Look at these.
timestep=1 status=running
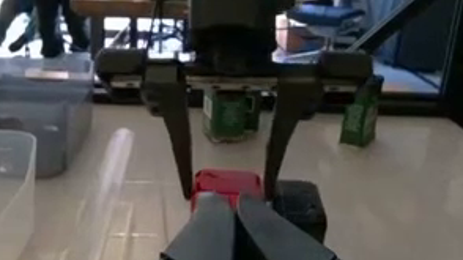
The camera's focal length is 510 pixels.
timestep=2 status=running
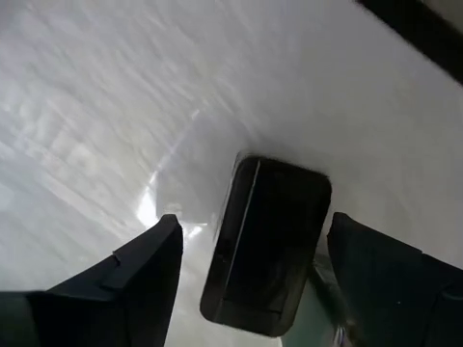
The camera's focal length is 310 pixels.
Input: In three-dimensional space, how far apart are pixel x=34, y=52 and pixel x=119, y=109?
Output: About 0.060 metres, straight-line.
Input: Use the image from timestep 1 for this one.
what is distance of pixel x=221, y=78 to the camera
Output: Around 0.333 metres.
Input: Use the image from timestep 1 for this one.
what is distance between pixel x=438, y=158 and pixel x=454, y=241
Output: About 0.188 metres.
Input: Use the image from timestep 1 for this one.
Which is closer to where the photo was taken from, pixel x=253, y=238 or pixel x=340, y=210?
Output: Should be pixel x=253, y=238.
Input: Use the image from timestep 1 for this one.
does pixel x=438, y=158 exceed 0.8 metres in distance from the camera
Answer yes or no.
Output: no
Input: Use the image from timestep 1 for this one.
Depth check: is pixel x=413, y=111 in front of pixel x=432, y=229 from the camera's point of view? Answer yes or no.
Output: no
